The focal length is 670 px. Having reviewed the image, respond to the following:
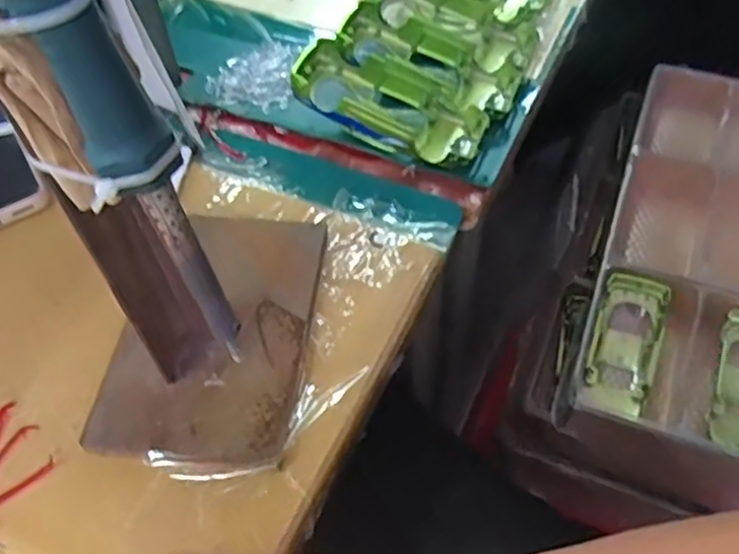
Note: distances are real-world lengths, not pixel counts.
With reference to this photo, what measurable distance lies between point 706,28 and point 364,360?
42.59 inches

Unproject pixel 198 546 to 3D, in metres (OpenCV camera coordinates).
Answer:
(-0.078, 0.123, 0.307)

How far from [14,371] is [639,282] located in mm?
485

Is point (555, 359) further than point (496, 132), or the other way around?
point (555, 359)

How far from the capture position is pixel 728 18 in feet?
3.60

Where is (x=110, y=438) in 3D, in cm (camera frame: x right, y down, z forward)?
(-12.7, 7.9, 32.8)

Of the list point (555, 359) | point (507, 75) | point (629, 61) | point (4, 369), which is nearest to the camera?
point (4, 369)

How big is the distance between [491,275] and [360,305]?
3.474 ft

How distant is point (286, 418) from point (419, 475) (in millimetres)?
155

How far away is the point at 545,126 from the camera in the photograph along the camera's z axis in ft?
5.01

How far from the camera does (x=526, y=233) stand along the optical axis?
1.40 meters

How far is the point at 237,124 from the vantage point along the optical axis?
0.48 metres

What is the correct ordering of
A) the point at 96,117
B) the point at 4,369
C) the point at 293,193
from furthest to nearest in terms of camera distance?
the point at 293,193, the point at 4,369, the point at 96,117

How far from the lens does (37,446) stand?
337 mm

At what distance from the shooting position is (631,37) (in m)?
1.30

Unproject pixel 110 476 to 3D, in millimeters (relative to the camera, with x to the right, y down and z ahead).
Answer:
(-127, 97, 328)

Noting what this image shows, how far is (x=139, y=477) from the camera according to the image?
328mm

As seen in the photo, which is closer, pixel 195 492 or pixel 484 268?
pixel 195 492

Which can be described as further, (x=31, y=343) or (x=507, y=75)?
(x=507, y=75)

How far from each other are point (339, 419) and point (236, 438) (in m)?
0.05

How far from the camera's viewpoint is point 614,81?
138.9 centimetres

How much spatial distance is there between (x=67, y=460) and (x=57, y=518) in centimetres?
2.8

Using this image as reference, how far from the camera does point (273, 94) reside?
495mm
